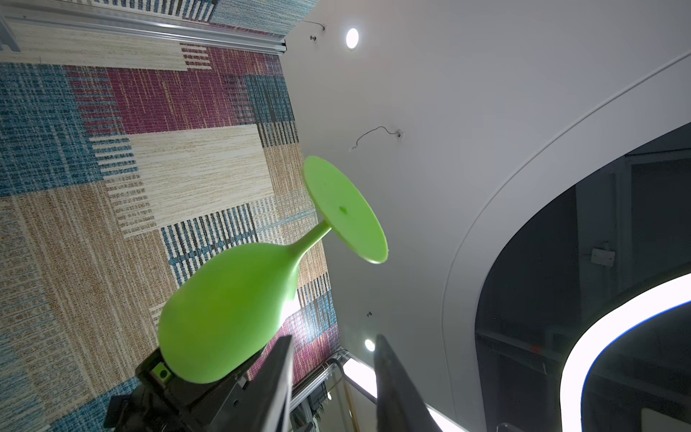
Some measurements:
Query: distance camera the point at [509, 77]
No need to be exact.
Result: 48 in
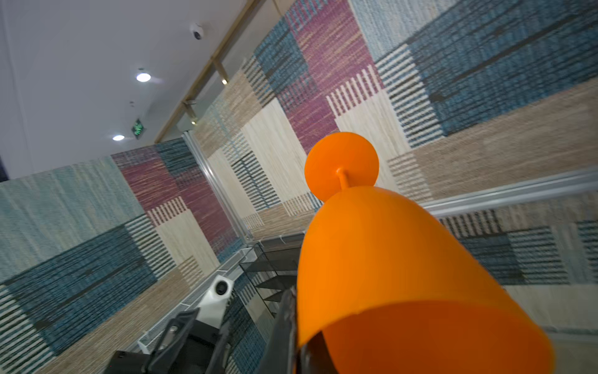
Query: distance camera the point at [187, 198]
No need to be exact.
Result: 34 in
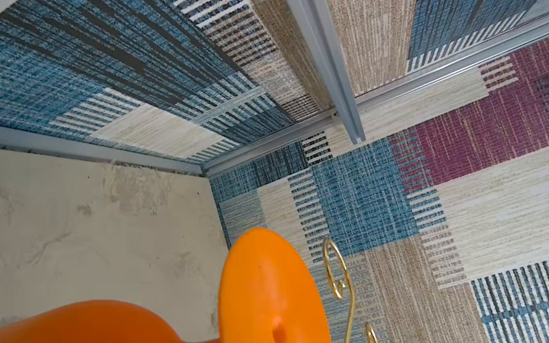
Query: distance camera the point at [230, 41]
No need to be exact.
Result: 17 in
